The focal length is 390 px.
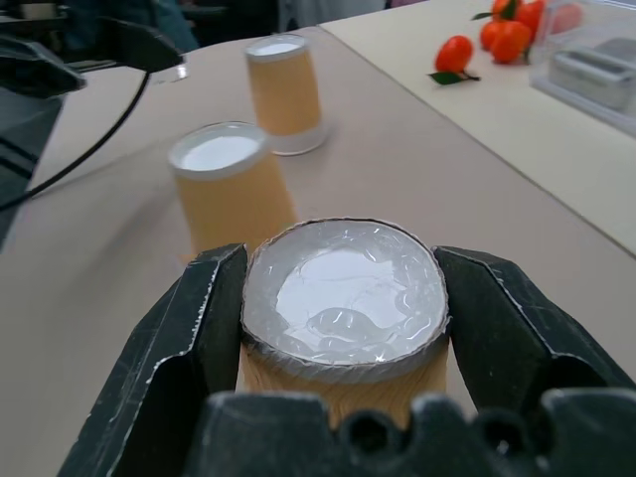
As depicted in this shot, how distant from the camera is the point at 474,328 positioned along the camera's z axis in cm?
8.1

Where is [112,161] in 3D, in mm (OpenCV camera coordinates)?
(-189, -71, 370)

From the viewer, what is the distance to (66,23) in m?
0.24

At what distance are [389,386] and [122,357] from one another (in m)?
0.05

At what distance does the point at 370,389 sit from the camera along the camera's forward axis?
0.08m

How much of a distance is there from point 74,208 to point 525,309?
34.7cm

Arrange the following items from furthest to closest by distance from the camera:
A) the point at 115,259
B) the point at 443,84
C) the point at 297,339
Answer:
the point at 443,84, the point at 115,259, the point at 297,339

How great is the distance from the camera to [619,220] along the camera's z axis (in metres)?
0.25

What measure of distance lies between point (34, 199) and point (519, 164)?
0.40 meters

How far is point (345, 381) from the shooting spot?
78mm

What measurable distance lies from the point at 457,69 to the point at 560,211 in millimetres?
234

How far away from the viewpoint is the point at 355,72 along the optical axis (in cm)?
49.2

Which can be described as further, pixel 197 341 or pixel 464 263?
pixel 464 263

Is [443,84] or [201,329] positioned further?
[443,84]

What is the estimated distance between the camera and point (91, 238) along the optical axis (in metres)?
0.29

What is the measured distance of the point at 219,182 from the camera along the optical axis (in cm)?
19.6

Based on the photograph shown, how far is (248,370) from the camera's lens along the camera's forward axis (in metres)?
0.09

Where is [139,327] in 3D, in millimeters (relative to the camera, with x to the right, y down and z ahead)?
(-28, 15, 64)

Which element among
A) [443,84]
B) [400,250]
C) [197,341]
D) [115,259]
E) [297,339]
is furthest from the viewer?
[443,84]

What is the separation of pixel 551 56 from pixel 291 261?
40.3 cm

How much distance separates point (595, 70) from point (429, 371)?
1.255 ft

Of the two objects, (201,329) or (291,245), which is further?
(291,245)

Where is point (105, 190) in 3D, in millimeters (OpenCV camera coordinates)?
(-177, -40, 335)
